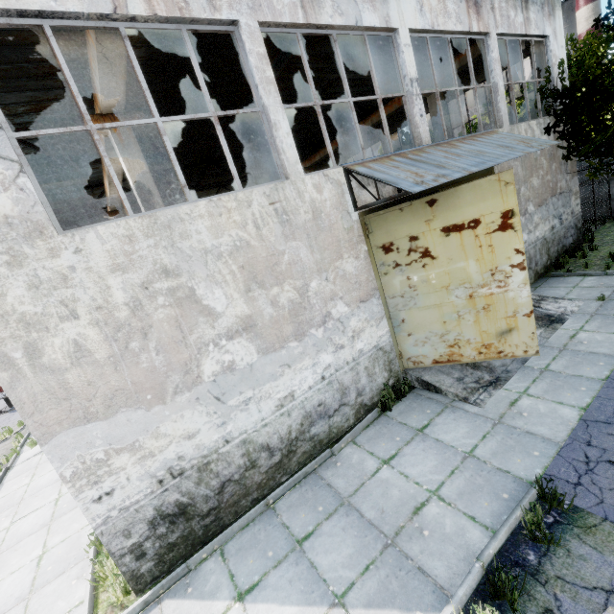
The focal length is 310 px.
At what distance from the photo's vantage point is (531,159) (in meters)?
10.7

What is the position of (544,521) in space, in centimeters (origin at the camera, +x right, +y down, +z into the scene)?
(308, 278, 398)

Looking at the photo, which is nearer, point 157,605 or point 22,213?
point 22,213

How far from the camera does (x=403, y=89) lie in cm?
750

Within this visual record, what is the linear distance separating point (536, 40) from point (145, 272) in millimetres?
15135

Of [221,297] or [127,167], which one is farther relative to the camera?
[127,167]

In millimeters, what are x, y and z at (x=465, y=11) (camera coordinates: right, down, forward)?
(4319, -8051, 8352)

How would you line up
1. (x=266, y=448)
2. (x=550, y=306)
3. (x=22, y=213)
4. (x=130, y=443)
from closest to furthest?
1. (x=22, y=213)
2. (x=130, y=443)
3. (x=266, y=448)
4. (x=550, y=306)

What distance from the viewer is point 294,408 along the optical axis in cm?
609

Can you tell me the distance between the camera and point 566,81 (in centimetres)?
1178

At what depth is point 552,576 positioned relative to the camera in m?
3.45

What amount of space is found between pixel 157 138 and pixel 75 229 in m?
11.6

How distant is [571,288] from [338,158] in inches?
692

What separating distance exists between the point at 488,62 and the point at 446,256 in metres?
7.40

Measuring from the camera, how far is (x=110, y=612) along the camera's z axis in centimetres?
467

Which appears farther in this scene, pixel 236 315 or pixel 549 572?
pixel 236 315

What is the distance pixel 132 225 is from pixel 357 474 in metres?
5.62

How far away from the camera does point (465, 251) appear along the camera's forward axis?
6297mm

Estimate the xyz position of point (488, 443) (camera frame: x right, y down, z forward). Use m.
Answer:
(3.17, 2.38, 5.36)

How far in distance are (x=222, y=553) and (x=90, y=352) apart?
3.82 m

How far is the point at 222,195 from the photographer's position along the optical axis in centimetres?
532

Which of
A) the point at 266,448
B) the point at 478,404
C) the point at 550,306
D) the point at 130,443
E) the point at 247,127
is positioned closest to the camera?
the point at 130,443

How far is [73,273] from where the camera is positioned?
13.7 ft
